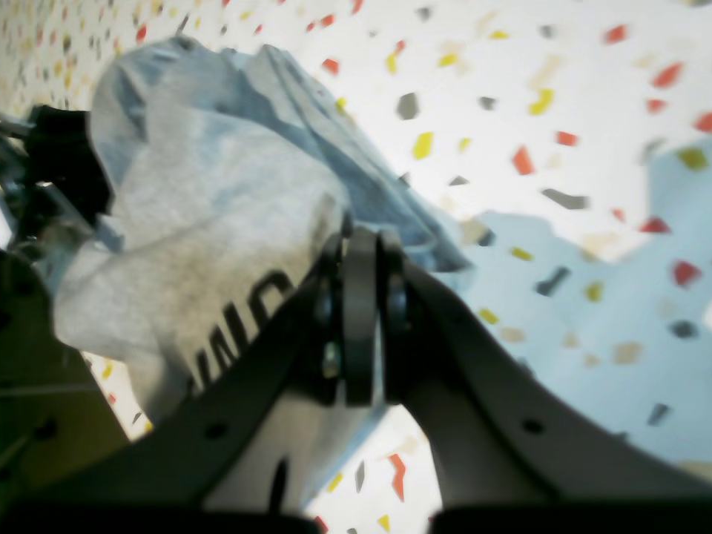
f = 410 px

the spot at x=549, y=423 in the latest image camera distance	2.2in
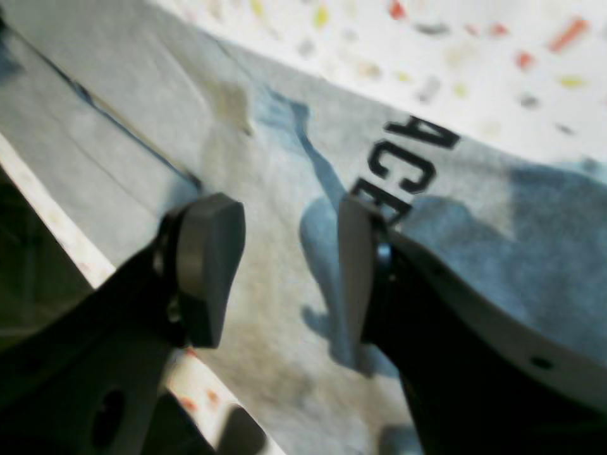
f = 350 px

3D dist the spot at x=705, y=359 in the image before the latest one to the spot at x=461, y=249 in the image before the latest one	3.8in
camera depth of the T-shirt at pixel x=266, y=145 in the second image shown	8.8in
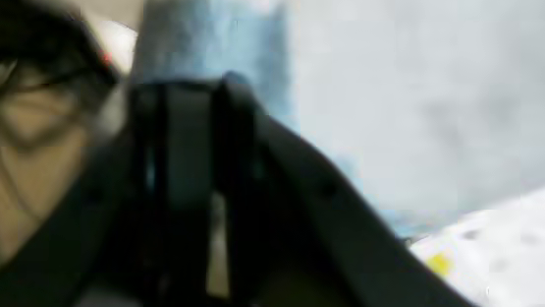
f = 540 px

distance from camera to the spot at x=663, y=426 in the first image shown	5.5in
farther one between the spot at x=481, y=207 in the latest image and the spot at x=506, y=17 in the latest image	the spot at x=481, y=207 in the latest image
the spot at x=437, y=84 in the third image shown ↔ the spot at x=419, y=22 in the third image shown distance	0.9in
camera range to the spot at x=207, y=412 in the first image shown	2.4in
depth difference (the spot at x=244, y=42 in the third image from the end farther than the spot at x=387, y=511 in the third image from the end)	3.4in
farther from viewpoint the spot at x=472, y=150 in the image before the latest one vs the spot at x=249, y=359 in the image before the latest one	the spot at x=249, y=359 in the image before the latest one
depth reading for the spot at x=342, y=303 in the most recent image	2.6in
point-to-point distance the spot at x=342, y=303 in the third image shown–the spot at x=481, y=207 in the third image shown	7.9in
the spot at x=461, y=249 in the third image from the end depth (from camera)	7.1in
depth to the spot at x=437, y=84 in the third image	8.0in
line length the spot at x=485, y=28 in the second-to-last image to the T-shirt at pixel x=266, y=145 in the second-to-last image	5.3in
